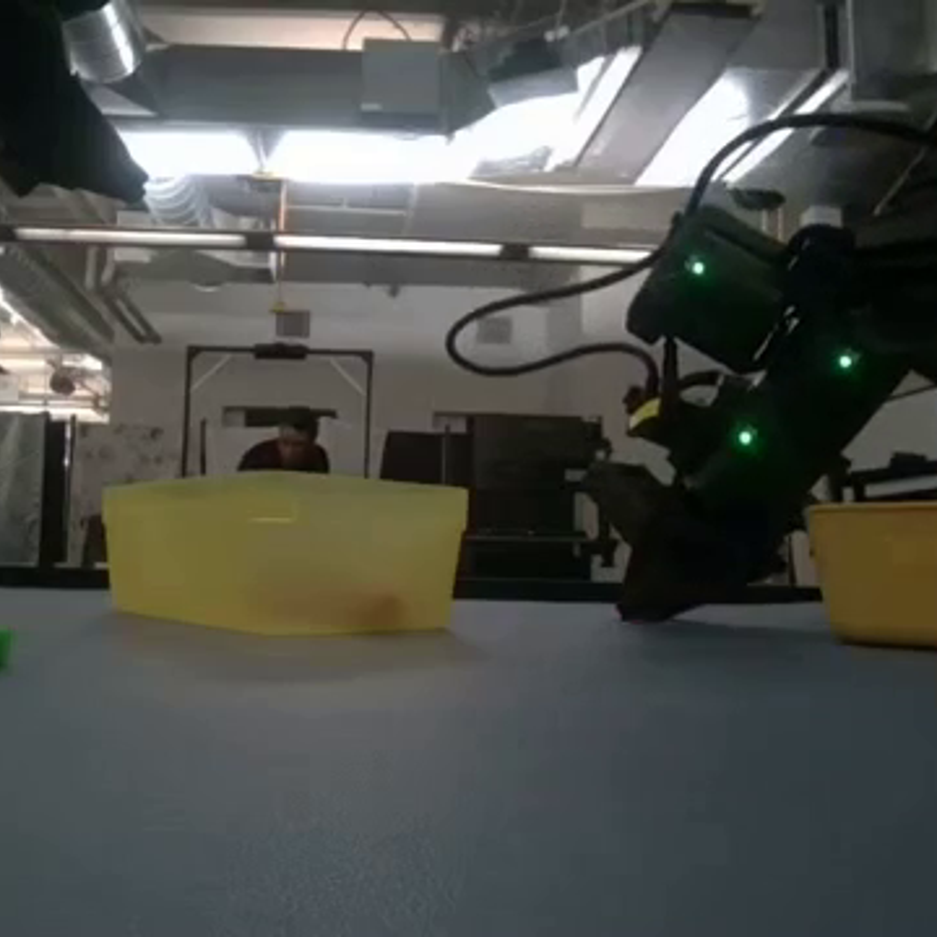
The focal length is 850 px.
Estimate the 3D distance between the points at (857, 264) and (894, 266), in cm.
1.7
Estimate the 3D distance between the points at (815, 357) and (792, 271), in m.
0.045
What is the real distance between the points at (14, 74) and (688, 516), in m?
0.379
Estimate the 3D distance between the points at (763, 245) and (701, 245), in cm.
3.6
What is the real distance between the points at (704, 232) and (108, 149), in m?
0.300
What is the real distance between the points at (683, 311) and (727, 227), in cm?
5.4
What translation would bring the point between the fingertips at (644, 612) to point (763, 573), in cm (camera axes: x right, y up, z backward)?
5.5, 2.9, 4.0
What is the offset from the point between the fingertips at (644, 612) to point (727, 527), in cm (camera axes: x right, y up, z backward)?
2.3, 5.8, 6.4
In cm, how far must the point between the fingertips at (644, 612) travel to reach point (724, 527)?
9.0
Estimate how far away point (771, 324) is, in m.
0.428
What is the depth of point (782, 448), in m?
0.431
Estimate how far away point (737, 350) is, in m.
0.449
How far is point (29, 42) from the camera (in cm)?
36.8
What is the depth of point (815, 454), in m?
0.430
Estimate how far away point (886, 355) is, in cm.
40.0
